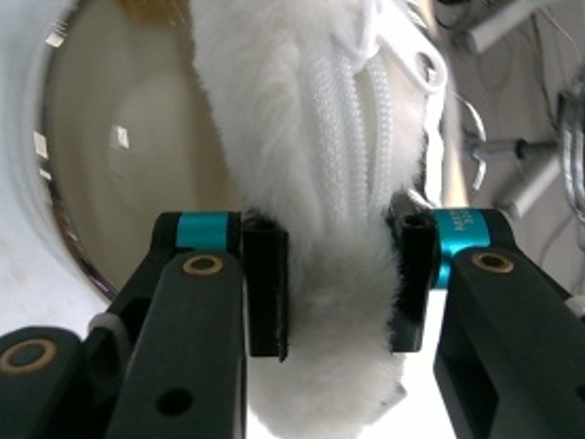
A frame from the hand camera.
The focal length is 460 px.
<question>Tell me the distance from the viewpoint to the spot at pixel (131, 119). Use centimeters. Just the number.</question>
<answer>18.5</answer>
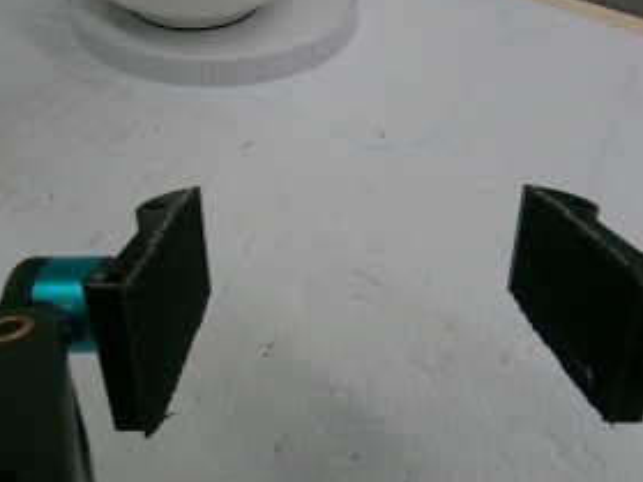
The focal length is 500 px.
<question>Tell me the distance from the viewpoint to the spot at pixel (33, 411). Use centimeters. Just the number.</question>
<answer>5.5</answer>
